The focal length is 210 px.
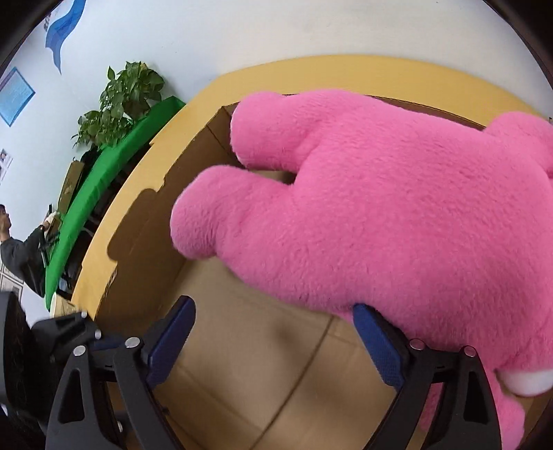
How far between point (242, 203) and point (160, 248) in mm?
122

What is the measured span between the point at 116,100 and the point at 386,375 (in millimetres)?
1141

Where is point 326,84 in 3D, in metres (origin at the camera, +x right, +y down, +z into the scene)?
(0.101, -0.293, 0.320)

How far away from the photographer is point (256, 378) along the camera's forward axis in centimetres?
13.5

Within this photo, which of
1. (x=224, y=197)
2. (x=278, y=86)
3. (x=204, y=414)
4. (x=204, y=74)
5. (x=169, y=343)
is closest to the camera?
(x=169, y=343)

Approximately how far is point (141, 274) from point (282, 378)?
0.497ft

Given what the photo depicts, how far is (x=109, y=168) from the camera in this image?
0.680m

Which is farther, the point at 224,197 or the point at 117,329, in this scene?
the point at 117,329

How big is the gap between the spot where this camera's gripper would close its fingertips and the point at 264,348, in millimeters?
49

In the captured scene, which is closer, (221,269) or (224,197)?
(224,197)

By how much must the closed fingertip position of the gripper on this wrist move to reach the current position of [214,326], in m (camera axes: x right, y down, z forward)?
(-0.051, 0.039, 0.036)

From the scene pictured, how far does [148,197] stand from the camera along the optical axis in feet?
0.537

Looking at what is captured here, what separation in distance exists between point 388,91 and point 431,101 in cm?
7.8

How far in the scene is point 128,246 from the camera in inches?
6.11

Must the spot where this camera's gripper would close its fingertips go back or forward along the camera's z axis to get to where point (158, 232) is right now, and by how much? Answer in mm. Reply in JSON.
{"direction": "forward", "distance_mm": 47}

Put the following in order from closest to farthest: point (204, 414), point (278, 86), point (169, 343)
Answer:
point (169, 343) < point (204, 414) < point (278, 86)

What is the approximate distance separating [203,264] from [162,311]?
2.76 inches

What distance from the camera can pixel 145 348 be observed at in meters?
0.066

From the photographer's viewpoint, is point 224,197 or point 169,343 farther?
point 224,197

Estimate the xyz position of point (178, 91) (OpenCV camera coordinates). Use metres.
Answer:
(-0.455, -0.698, 0.764)

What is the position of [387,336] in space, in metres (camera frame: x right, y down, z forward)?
(0.048, 0.042, 0.073)

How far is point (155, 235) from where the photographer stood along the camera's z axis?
17.4 centimetres

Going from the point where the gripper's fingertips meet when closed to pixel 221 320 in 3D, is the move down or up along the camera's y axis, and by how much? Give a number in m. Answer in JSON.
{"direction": "down", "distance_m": 0.033}

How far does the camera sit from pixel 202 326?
0.555ft

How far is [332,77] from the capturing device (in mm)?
329

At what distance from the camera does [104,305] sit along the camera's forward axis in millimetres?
138

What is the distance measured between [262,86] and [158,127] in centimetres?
68.1
